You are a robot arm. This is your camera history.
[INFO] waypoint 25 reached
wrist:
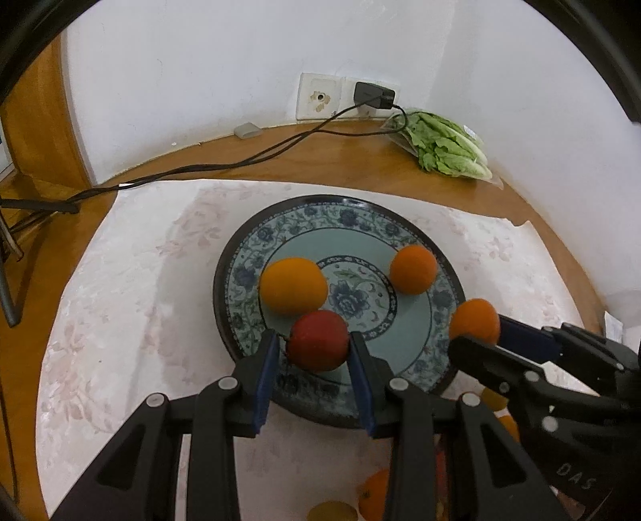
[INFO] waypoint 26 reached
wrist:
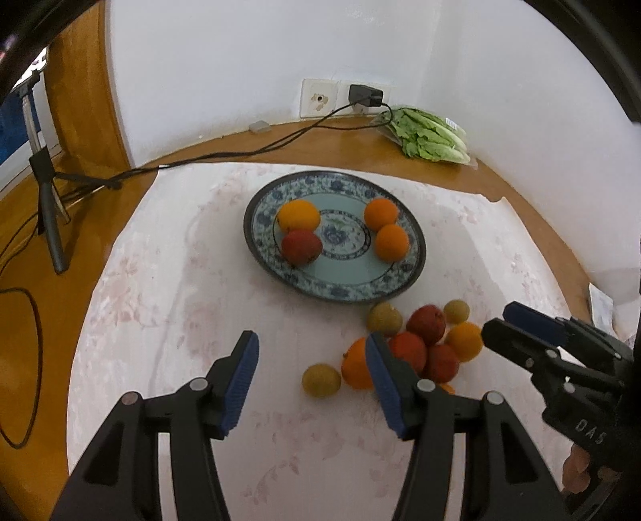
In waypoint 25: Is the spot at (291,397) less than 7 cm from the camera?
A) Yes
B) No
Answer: B
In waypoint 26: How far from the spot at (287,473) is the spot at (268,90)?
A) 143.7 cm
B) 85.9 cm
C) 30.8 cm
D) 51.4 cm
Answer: D
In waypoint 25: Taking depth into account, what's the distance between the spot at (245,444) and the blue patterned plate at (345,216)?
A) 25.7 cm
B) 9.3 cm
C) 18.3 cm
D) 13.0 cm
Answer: C
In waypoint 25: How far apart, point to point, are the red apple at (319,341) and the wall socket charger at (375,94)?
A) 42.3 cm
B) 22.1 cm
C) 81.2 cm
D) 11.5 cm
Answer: A
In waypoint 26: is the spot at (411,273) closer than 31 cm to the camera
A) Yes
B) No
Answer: A
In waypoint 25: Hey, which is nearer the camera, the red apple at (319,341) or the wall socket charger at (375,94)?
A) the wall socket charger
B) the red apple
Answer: B
